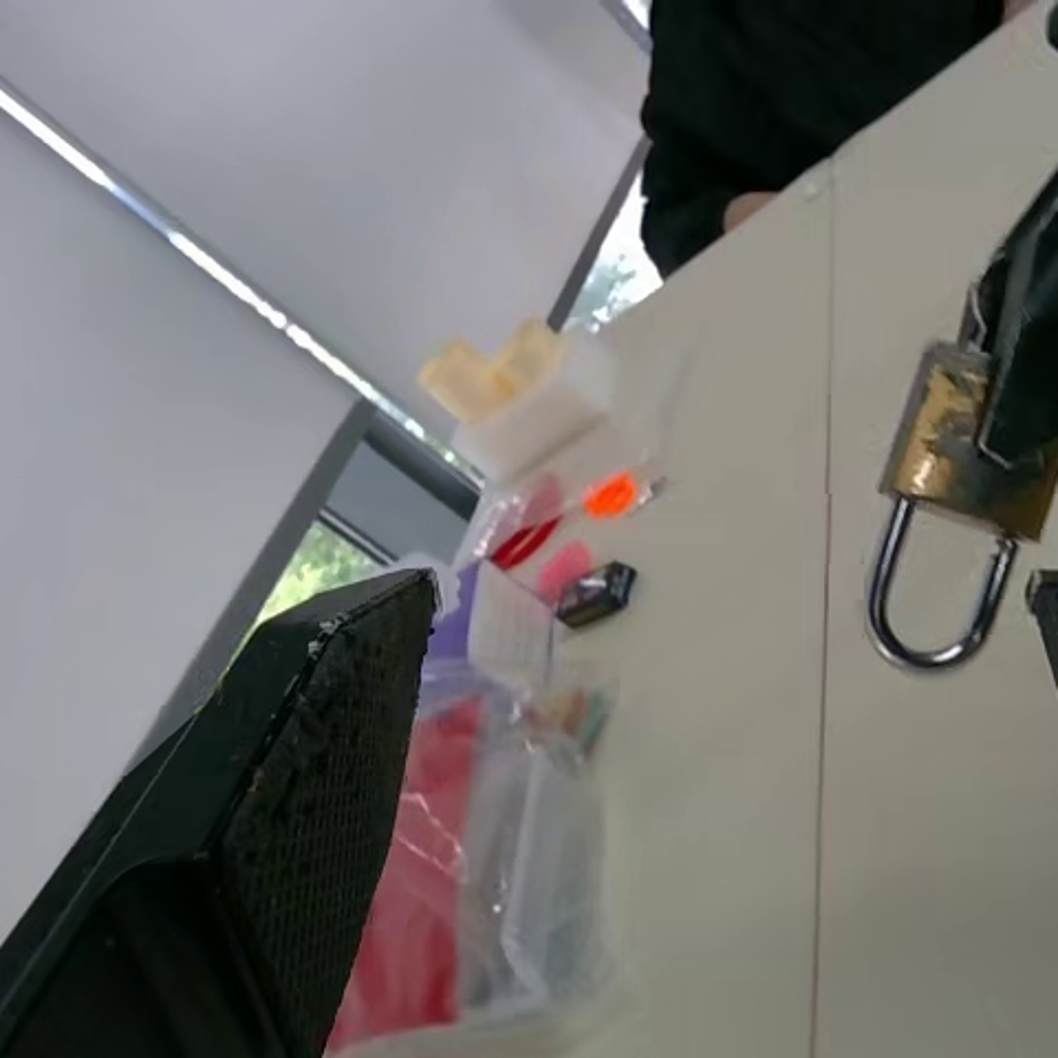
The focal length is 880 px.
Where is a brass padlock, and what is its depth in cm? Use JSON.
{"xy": [940, 468], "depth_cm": 11.9}
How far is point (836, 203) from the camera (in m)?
0.642
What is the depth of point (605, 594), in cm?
48.1
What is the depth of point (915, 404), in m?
0.121
